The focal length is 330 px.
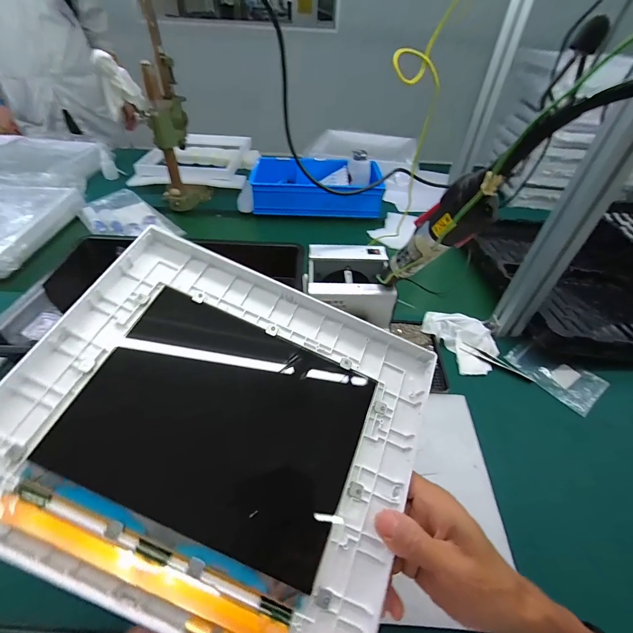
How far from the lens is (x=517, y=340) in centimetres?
60.4

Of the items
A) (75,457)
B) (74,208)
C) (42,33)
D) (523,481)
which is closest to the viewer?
(523,481)

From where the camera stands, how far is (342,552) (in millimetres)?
239

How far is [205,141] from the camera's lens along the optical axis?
1126 millimetres

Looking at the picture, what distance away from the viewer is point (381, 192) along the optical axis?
87.8 centimetres

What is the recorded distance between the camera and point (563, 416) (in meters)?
0.539

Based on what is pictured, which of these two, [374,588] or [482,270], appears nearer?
[374,588]

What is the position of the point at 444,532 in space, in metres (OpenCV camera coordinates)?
(0.090, 0.152, 0.234)

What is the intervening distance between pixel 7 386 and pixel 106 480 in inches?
26.17

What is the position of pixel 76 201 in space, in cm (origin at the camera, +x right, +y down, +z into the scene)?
(-61.5, -29.4, 85.0)

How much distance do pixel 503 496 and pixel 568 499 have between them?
0.124m

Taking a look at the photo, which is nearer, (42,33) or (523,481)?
(523,481)

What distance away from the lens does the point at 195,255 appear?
1.092 feet

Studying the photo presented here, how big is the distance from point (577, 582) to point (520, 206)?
0.901m

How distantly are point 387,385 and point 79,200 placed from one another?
0.947 metres

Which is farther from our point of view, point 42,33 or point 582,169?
point 42,33

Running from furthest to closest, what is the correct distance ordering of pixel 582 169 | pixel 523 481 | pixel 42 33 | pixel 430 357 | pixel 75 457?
1. pixel 42 33
2. pixel 75 457
3. pixel 523 481
4. pixel 582 169
5. pixel 430 357

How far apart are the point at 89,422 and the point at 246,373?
0.409 meters

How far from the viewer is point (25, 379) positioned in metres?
0.255

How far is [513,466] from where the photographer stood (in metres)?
0.657

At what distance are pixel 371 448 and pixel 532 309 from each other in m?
0.438

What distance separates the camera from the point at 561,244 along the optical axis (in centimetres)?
46.8

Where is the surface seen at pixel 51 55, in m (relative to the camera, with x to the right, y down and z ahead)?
(-0.986, -0.974, 1.238)
